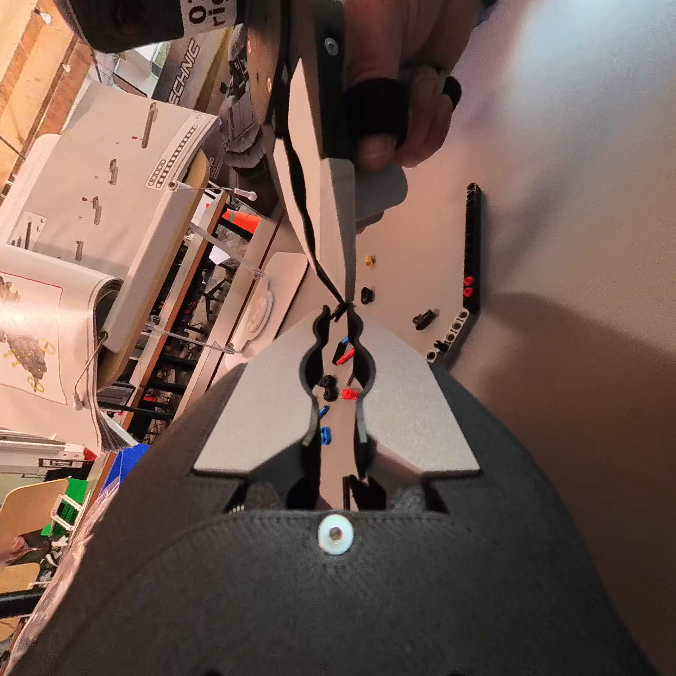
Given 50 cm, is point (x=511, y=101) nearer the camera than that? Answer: yes
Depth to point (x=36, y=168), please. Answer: 39.4 cm
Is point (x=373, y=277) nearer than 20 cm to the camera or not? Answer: no
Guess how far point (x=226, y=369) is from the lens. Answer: 51.7 cm
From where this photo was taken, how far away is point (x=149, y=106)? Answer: 37.9 cm
